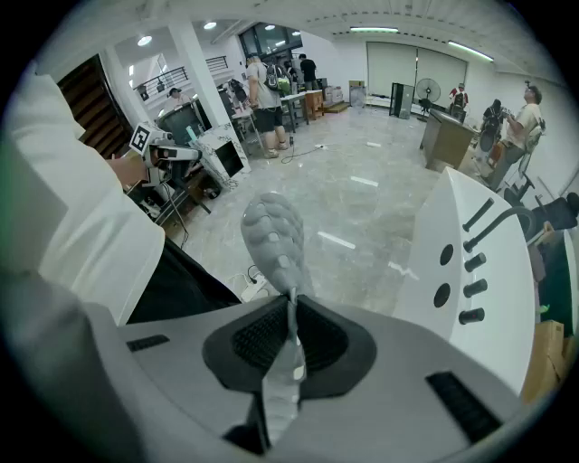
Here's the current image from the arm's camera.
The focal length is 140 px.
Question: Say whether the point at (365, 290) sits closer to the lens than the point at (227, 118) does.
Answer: Yep

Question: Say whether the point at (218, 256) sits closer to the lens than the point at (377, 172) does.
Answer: Yep

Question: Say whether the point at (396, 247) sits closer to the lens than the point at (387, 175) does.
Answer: Yep

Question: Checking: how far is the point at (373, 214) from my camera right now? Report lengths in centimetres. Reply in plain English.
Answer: Maybe 116 cm.

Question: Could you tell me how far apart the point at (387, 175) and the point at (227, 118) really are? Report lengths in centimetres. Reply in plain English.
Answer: Roughly 240 cm.

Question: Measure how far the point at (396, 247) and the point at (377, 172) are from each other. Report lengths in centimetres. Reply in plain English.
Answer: Around 104 cm, point to point.

